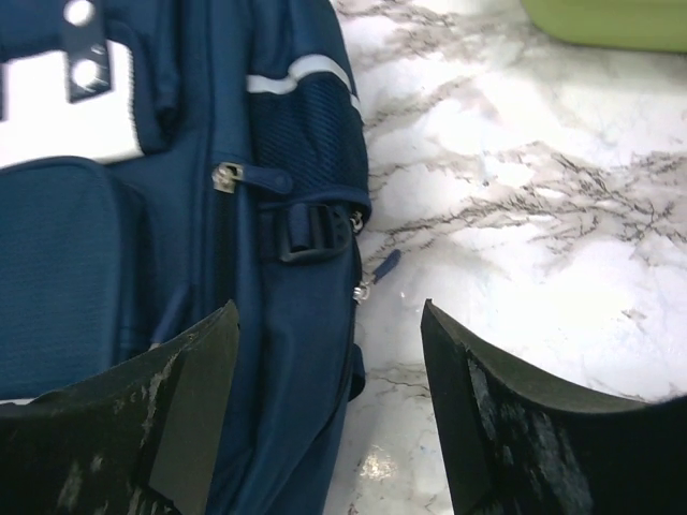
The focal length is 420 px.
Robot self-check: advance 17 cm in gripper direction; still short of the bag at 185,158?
No.

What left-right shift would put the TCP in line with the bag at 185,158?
Left 0.069 m.

